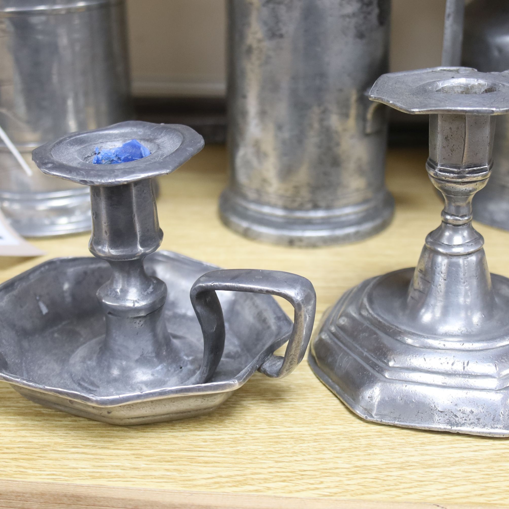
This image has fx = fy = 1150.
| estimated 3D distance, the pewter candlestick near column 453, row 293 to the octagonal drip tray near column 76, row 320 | 172 mm |
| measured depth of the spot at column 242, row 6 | 586 mm |
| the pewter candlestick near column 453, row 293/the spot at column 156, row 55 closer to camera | the pewter candlestick near column 453, row 293 |
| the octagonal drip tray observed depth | 527 mm |
